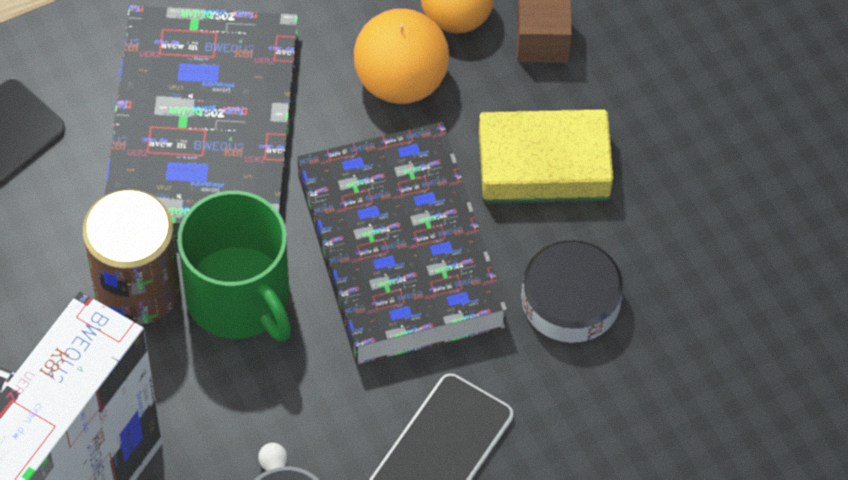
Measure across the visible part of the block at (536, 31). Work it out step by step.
Actual size ≈ 4.7 cm
Endpoints: (517, 31), (570, 31)
Size in pixels = 570 − 517 = 53 px
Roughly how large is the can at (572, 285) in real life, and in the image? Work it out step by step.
Actual size ≈ 8.9 cm
Endpoints: (564, 341), (579, 241)
Size in pixels = √((579 − 564)² + (341 − 241)²) = 101 px
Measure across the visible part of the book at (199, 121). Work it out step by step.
Actual size ≈ 15.3 cm
Endpoints: (115, 114), (287, 130)
Size in pixels = √((287 − 115)² + (130 − 114)²) = 173 px
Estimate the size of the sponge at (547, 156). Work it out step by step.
Actual size ≈ 11.3 cm
Endpoints: (480, 158), (610, 155)
Size in pixels = √((610 − 480)² + (158 − 155)²) = 130 px
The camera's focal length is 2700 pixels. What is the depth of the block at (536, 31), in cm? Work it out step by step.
Depth = focal length × actual size / size in pixels = 2700 × 4.7 / 53 = 239.4 cm
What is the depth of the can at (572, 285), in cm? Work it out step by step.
Depth = focal length × actual size / size in pixels = 2700 × 8.9 / 101 = 237.9 cm
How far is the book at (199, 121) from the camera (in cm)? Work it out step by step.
Depth = focal length × actual size / size in pixels = 2700 × 15.3 / 173 = 238.8 cm
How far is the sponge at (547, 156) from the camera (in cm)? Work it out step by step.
Depth = focal length × actual size / size in pixels = 2700 × 11.3 / 130 = 234.7 cm
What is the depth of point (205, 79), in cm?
239.7
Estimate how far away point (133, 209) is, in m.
2.23
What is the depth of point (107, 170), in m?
2.38
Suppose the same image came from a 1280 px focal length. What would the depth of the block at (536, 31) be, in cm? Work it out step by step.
Depth = focal length × actual size / size in pixels = 1280 × 4.7 / 53 = 113.5 cm
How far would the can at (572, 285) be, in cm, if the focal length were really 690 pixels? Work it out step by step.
Depth = focal length × actual size / size in pixels = 690 × 8.9 / 101 = 60.8 cm
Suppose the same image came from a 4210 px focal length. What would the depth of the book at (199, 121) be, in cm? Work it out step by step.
Depth = focal length × actual size / size in pixels = 4210 × 15.3 / 173 = 372.3 cm
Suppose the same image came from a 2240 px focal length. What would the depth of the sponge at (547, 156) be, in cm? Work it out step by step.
Depth = focal length × actual size / size in pixels = 2240 × 11.3 / 130 = 194.7 cm
